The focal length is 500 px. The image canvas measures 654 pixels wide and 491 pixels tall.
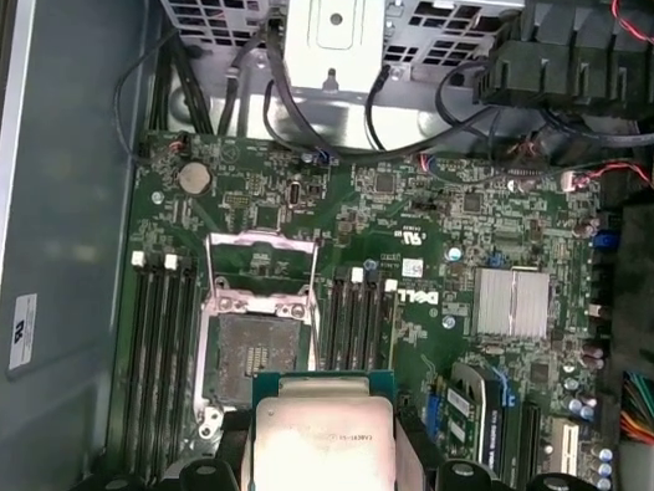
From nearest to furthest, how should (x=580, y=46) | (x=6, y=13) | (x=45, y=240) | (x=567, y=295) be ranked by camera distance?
(x=6, y=13), (x=45, y=240), (x=580, y=46), (x=567, y=295)

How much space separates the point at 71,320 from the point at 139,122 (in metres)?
0.14

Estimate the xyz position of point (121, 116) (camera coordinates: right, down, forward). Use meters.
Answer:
(-0.122, -0.077, 0.283)

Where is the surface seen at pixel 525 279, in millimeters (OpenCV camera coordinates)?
(125, 21, 321)

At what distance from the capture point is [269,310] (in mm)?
310

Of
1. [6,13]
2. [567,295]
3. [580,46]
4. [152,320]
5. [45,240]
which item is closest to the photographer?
[6,13]

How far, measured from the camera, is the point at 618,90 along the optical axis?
25.9 cm

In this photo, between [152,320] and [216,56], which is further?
[216,56]

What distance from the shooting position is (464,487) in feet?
0.35

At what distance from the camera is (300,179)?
31.8 cm

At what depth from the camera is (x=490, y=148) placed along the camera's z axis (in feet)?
1.05

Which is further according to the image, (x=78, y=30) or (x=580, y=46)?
(x=580, y=46)

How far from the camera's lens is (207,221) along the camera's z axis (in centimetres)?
31.5

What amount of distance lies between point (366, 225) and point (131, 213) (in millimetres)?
152

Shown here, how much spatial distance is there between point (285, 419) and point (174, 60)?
26.2cm

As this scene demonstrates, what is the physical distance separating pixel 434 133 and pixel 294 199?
11.1 centimetres

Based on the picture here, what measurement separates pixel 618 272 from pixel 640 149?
0.08 m

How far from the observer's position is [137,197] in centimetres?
31.2

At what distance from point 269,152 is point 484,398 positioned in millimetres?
192

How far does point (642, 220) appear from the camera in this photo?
290 millimetres

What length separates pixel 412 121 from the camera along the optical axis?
34.0 centimetres

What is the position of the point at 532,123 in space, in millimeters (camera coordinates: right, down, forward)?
(132, -79, 323)

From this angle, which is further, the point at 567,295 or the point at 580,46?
the point at 567,295
